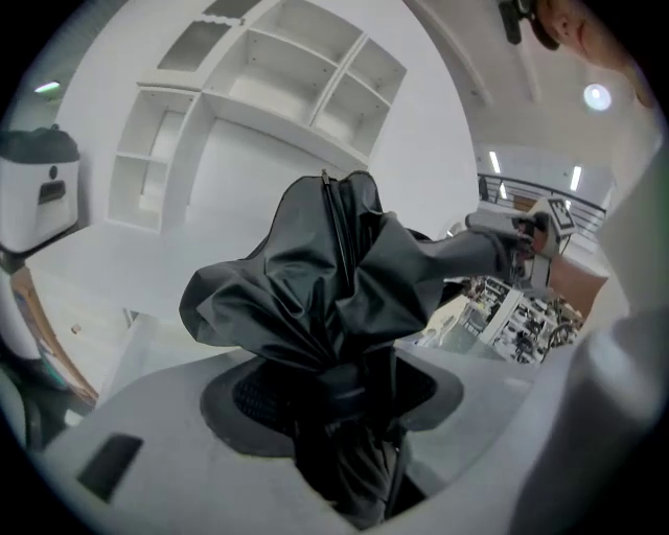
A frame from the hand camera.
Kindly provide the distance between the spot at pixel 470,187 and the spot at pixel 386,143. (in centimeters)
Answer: Around 140.7 centimeters.
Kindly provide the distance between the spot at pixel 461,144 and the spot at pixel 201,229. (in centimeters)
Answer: Around 219.3 centimeters.
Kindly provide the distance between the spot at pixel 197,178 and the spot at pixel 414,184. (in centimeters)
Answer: Around 135.8 centimeters.
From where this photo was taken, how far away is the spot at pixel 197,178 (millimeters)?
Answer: Close to 530 millimeters.
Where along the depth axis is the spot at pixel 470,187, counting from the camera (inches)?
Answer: The spot at pixel 470,187 sits about 55.1 inches away.
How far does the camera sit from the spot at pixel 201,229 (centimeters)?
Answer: Maybe 62.1 centimeters.
